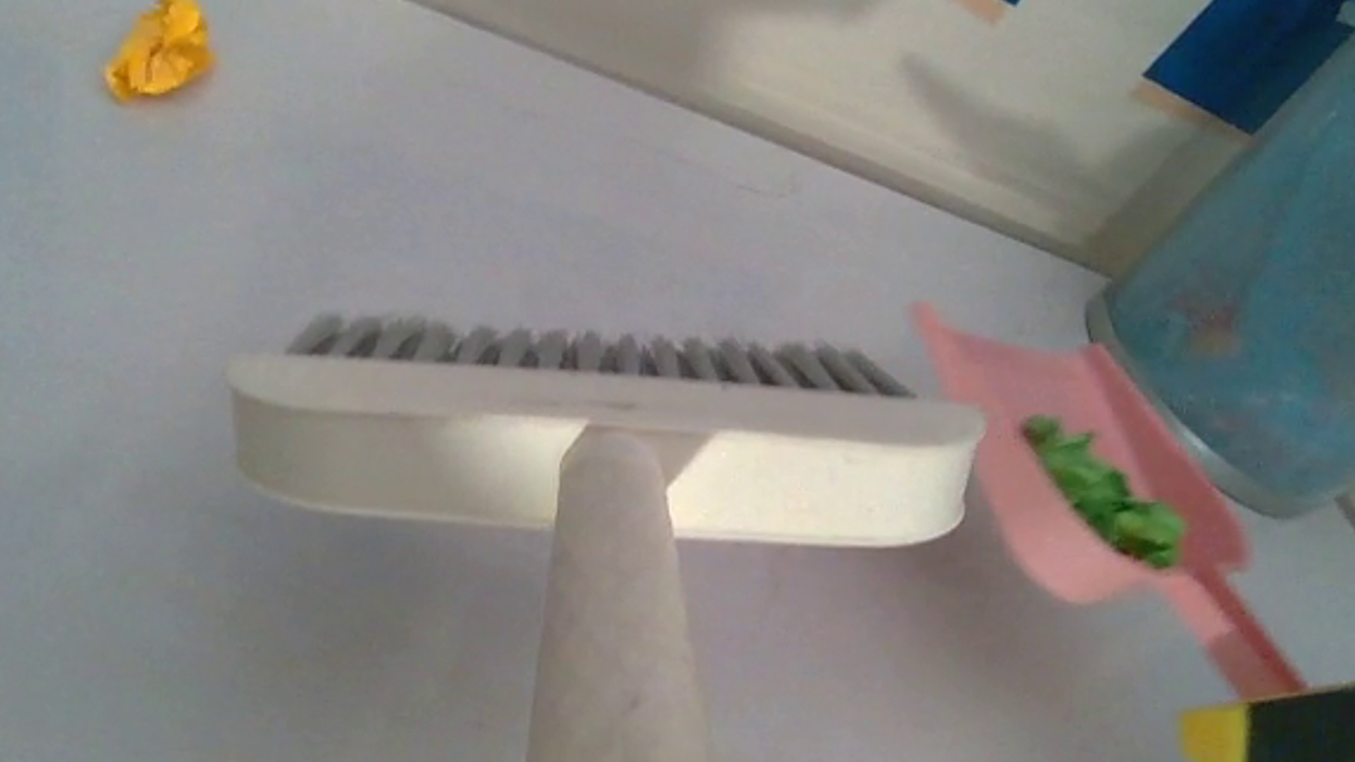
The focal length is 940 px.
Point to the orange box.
Can't see any orange box
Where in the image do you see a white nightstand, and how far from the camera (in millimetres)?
Not found
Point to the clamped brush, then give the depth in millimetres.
x=606, y=432, 173 mm
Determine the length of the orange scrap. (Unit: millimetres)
Approximately 50 mm
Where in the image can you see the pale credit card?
Not visible
